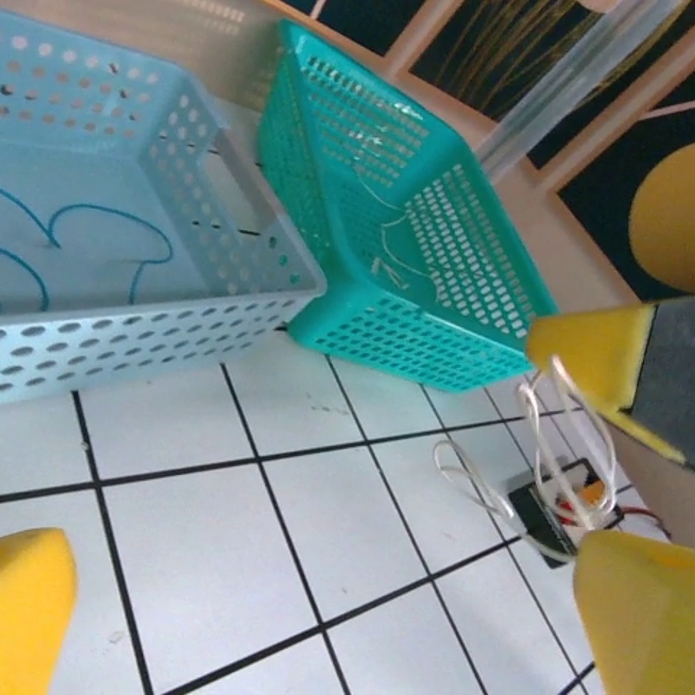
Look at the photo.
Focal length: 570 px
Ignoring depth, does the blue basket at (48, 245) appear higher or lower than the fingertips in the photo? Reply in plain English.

The blue basket at (48, 245) is higher in the photo.

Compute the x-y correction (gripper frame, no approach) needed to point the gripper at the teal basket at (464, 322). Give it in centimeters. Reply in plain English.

To line the gripper up with the teal basket at (464, 322) in its own frame, it should move 9.6 centimetres right and 7.9 centimetres down.

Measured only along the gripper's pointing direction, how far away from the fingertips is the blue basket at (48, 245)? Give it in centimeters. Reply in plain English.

In the pointing direction, the distance still to close between the jaws and the blue basket at (48, 245) is 26.6 centimetres.

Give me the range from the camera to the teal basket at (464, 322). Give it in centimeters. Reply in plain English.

The camera's distance to the teal basket at (464, 322) comes out to 37.8 centimetres.

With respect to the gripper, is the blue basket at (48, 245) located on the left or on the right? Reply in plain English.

With respect to the fingers, the blue basket at (48, 245) is located on the left.

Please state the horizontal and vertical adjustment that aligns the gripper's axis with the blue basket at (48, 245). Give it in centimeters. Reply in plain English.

To line the gripper up with the blue basket at (48, 245) in its own frame, it should move 16.3 centimetres left and 2.3 centimetres down.

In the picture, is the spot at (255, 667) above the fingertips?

No.

